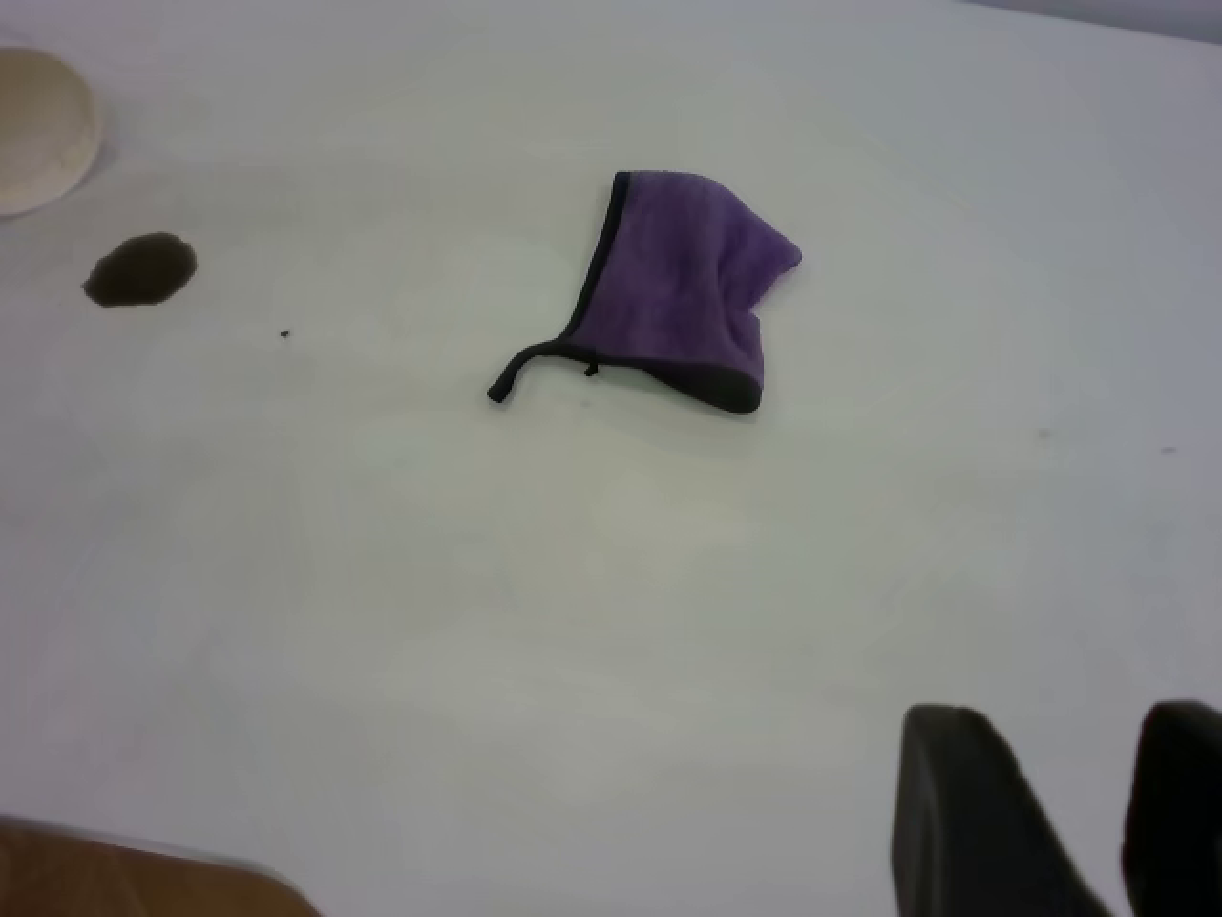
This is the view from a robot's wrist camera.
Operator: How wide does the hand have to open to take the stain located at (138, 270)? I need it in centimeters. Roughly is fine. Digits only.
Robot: 5
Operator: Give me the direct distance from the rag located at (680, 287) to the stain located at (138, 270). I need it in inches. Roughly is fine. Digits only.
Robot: 11
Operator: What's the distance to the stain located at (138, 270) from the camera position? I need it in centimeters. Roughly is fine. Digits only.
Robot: 58
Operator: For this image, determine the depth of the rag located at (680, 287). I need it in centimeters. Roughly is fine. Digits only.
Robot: 57
